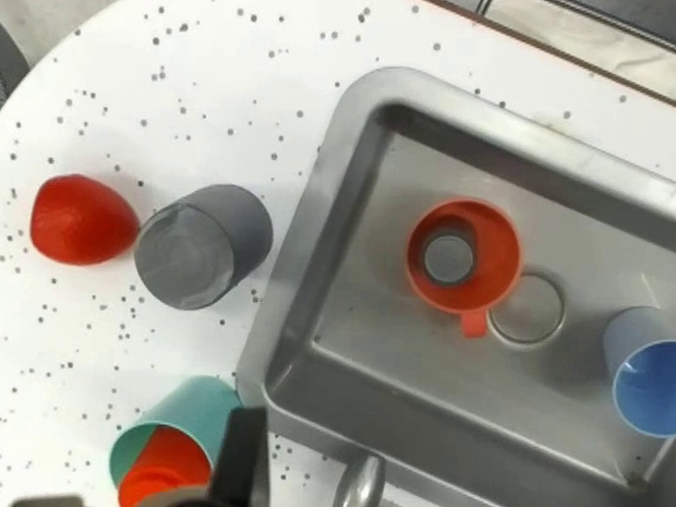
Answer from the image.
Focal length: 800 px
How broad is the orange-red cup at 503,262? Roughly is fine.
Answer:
About 5 cm.
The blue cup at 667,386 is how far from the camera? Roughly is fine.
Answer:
About 35 cm.
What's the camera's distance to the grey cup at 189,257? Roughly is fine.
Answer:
About 33 cm.
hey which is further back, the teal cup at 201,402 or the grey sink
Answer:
The grey sink.
